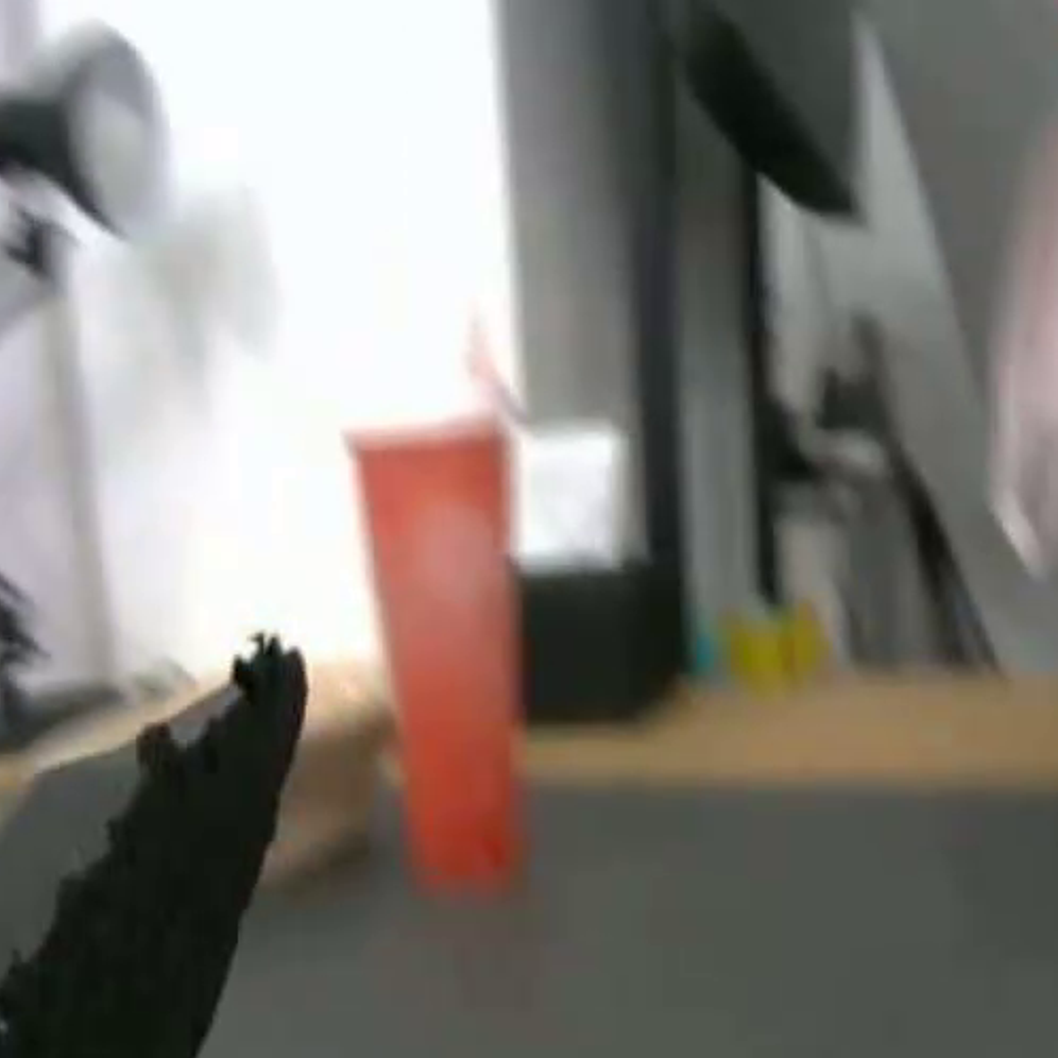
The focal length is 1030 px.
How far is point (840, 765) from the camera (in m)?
0.64
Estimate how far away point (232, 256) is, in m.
1.02
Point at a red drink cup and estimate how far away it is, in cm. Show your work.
Pixel: (430, 479)
Edges: (389, 665), (517, 646)
Apparent size = √((517 - 389)² + (665 - 646)²) = 129 px
Physical size ≈ 6.3 cm
Distance = focal length × physical size / apparent size = 1030 × 6.3 / 129 = 50.3 cm
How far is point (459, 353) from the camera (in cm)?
95.8
